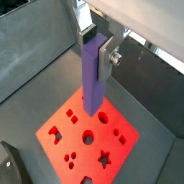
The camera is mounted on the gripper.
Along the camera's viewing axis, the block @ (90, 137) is 37.2 centimeters out.
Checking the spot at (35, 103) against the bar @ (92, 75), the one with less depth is the bar @ (92, 75).
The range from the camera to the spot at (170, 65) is 33.2 centimeters.
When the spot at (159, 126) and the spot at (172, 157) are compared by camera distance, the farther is the spot at (159, 126).
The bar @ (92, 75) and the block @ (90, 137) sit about 26.9 centimeters from each other.
